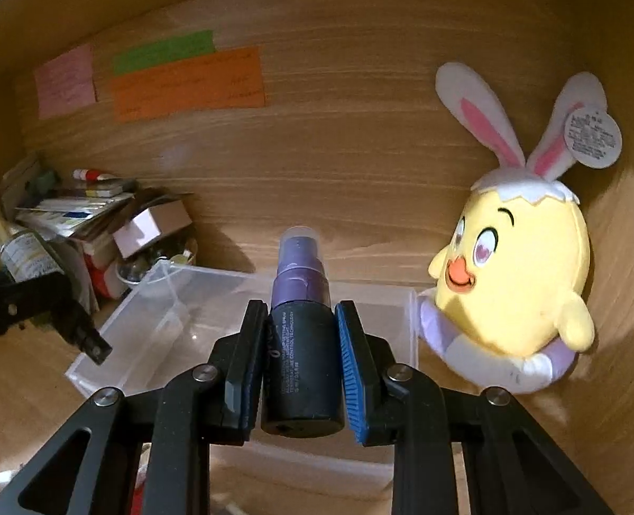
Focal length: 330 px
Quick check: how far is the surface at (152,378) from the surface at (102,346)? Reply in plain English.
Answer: That's roughly 16.5 cm.
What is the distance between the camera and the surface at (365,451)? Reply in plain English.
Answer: Close to 22.6 cm.
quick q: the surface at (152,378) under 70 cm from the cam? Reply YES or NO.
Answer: YES
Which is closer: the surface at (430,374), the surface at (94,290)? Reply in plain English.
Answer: The surface at (430,374), I think.
